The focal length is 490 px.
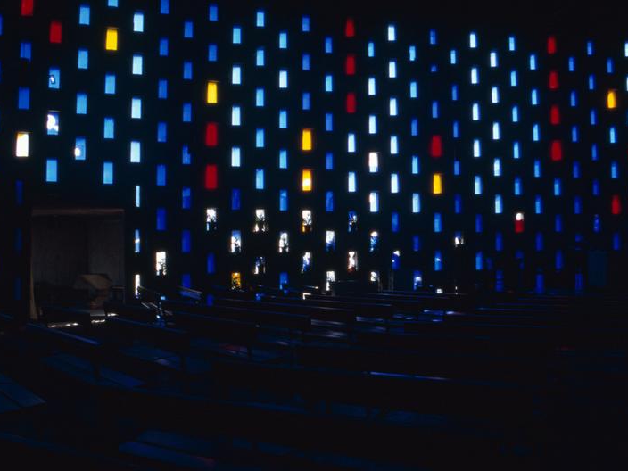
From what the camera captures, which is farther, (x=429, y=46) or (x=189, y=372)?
(x=429, y=46)

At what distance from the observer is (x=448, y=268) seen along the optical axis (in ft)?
71.2

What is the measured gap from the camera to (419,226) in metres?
21.4

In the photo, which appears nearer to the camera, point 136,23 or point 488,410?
point 488,410

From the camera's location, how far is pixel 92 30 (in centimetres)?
1666

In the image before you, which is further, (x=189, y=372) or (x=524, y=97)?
(x=524, y=97)

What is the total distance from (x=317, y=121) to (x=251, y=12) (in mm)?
4989

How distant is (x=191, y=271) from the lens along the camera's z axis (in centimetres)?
1769

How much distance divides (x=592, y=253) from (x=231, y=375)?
55.8 ft

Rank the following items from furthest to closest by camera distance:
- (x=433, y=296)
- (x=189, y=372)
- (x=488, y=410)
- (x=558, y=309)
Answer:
(x=433, y=296)
(x=558, y=309)
(x=189, y=372)
(x=488, y=410)

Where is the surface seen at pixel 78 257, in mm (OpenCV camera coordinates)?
(-9767, 905, 19882)

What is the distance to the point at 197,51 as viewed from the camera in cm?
1823

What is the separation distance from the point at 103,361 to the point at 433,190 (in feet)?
59.1

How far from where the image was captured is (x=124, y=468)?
5.06 feet

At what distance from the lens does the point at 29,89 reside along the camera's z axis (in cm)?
1563

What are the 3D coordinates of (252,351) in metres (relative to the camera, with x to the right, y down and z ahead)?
(-0.91, 1.72, 7.17)

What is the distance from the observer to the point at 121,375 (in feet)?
16.6

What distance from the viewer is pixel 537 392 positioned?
8.24ft

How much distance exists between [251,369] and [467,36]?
2339 centimetres

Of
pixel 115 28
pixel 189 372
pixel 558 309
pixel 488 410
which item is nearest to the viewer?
pixel 488 410

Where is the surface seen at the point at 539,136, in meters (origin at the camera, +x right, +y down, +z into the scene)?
(10.97, -4.85, 23.89)

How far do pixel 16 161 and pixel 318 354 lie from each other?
15.2 meters

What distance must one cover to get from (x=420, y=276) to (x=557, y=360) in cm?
1654
